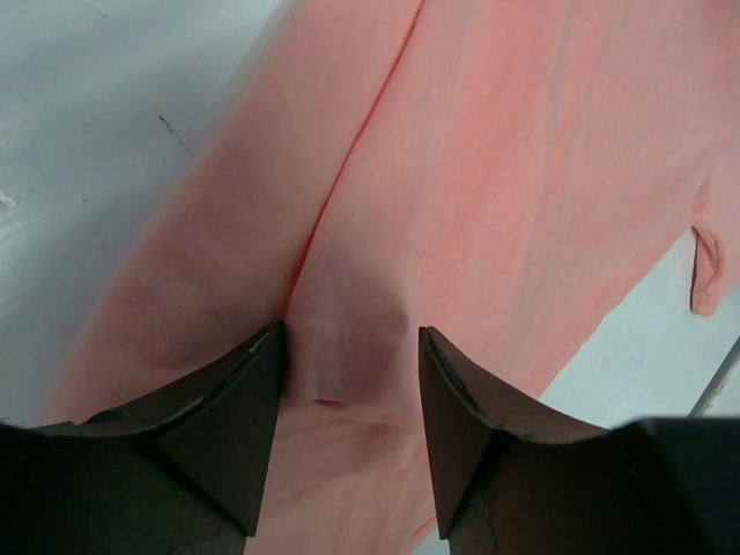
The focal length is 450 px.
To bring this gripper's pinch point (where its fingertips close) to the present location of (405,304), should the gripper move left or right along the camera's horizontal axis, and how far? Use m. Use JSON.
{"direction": "right", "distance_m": 0.019}

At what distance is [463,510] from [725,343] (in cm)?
44.4

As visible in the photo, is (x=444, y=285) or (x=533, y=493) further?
(x=444, y=285)

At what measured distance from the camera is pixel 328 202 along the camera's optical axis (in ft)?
0.48

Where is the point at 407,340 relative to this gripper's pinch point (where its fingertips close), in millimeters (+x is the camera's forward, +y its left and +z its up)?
(18, -20, -4)

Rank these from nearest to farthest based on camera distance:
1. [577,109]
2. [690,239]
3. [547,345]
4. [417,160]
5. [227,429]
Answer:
[227,429]
[417,160]
[577,109]
[547,345]
[690,239]

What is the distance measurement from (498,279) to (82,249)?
16.2 centimetres

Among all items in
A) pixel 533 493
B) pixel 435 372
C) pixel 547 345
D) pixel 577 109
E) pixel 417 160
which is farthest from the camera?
pixel 547 345

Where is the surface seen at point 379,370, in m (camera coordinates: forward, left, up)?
(0.160, -0.004, -0.032)

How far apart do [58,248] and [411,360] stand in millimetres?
116

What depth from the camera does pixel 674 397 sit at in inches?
14.13

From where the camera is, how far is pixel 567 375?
0.856 ft

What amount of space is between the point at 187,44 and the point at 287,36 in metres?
0.03

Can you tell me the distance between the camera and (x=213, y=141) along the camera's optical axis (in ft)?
0.42

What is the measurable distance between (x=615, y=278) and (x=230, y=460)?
9.89 inches

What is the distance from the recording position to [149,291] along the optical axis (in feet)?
0.41

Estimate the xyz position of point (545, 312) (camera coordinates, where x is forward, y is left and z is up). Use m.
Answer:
(0.234, -0.092, -0.017)

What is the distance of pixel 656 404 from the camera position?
1.114 feet

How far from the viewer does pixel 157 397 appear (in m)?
0.09

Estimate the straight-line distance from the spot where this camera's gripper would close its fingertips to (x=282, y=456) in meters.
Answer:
0.05

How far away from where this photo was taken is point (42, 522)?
0.145 feet

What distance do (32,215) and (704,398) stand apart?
487mm

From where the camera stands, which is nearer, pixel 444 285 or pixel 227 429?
pixel 227 429

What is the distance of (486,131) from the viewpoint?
0.19 meters

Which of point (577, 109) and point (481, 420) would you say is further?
point (577, 109)

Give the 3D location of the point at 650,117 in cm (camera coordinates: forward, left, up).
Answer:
(25.9, -16.3, 9.5)

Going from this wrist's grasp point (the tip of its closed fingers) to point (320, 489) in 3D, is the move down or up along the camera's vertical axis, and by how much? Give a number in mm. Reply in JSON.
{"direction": "down", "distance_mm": 62}
